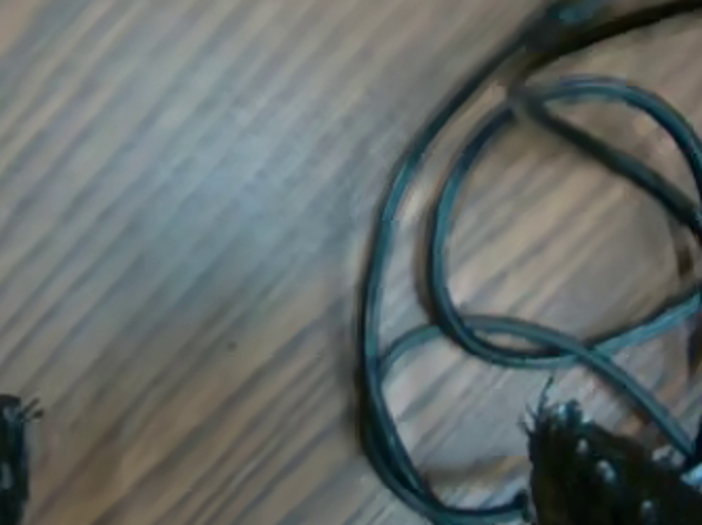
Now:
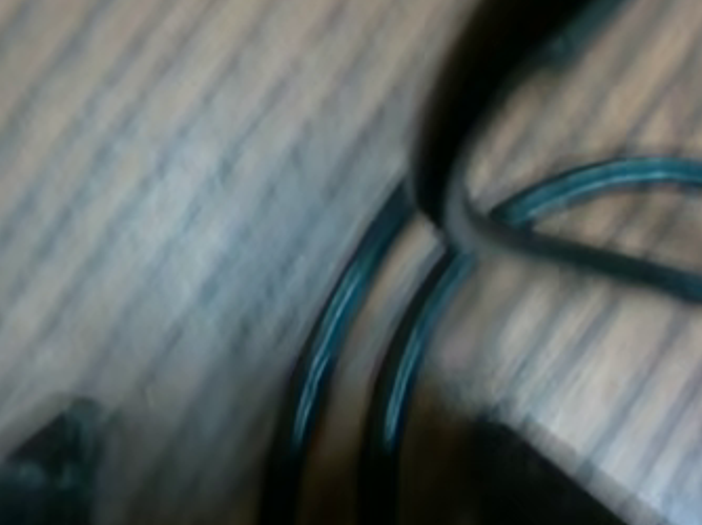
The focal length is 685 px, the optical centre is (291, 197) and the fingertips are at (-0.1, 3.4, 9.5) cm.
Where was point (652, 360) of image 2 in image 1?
[575, 207]
